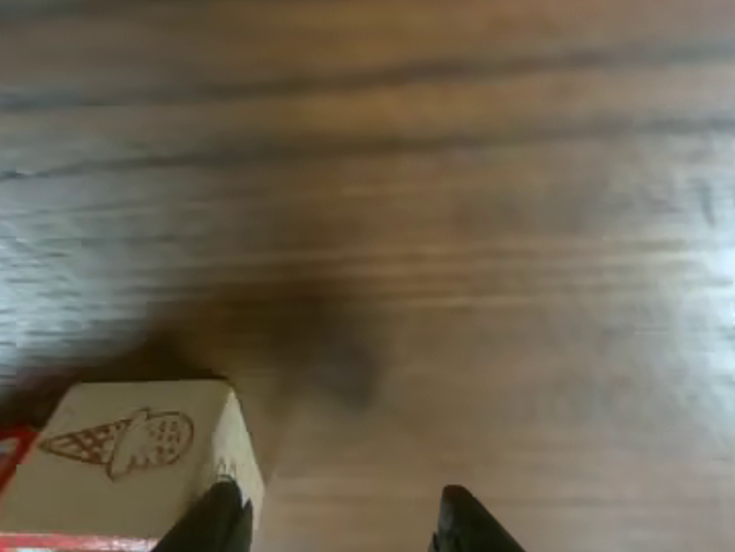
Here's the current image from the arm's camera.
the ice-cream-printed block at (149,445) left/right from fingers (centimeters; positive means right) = -2.9
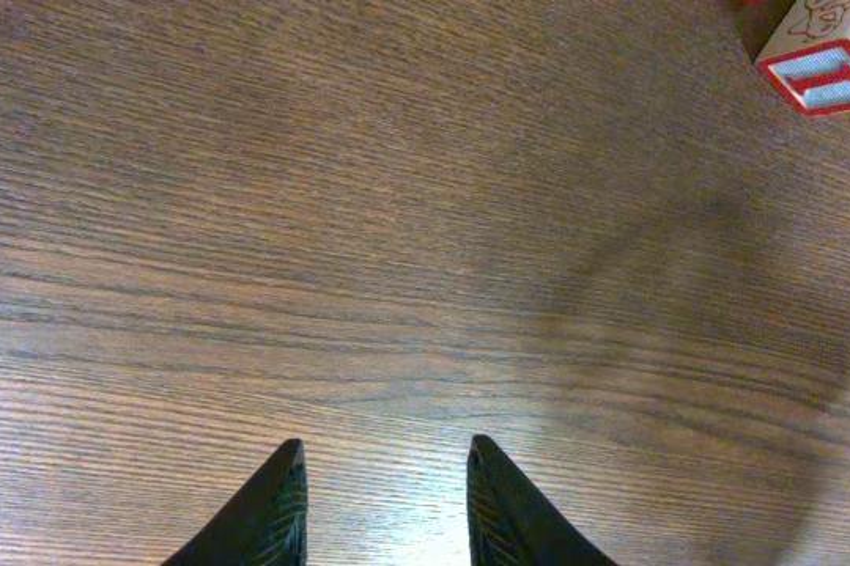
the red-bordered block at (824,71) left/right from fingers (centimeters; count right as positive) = +13.4
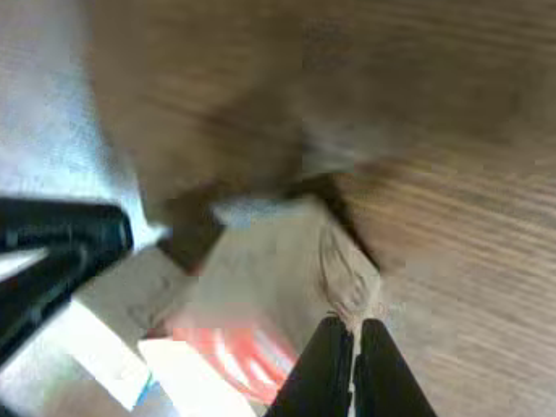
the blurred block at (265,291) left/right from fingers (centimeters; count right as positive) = -1.6
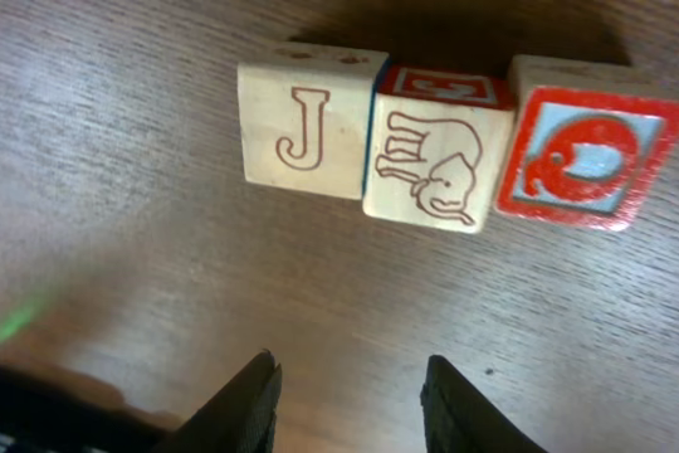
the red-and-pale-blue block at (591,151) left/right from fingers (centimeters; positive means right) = +5.0
